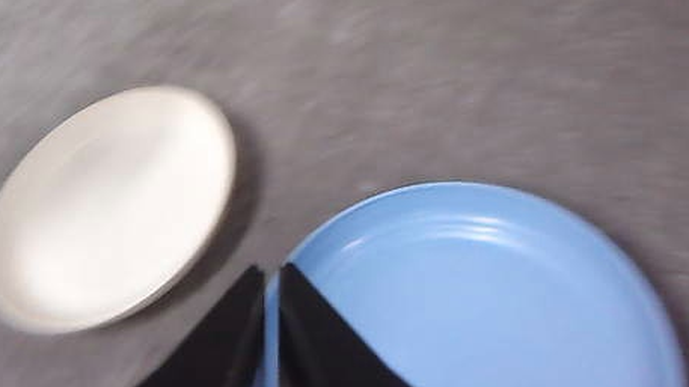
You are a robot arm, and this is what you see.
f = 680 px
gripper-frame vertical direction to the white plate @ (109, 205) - Down.
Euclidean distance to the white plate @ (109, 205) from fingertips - 39.4 centimeters.
